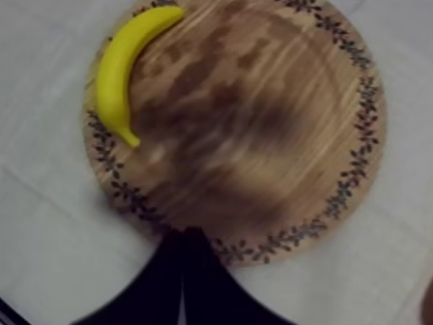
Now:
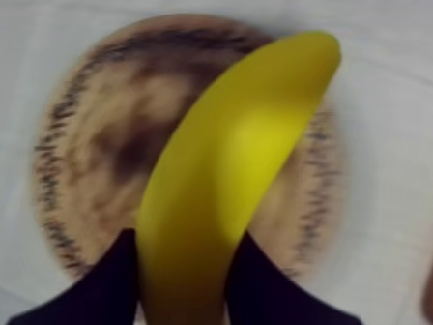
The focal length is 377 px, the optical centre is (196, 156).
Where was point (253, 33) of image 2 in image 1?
[334, 9]
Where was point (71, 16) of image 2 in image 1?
out of view
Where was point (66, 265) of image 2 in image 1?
[94, 157]
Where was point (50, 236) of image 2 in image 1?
[89, 123]
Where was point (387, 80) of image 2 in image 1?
[429, 86]
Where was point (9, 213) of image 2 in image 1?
[51, 94]
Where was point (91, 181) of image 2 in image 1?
[151, 84]
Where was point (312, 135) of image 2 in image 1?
[362, 105]
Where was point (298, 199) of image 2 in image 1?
[337, 156]
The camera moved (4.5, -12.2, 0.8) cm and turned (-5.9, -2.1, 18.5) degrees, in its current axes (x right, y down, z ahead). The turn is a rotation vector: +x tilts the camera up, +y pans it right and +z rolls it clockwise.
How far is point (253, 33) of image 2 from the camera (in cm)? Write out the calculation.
Match in image 1: (334, 9)
Lens distortion: too large to triangulate
Depth by eye ≈ 33.1 cm
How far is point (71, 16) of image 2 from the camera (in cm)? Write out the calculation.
Match in image 1: out of view, so can't triangulate
Depth by eye ≈ 36.6 cm
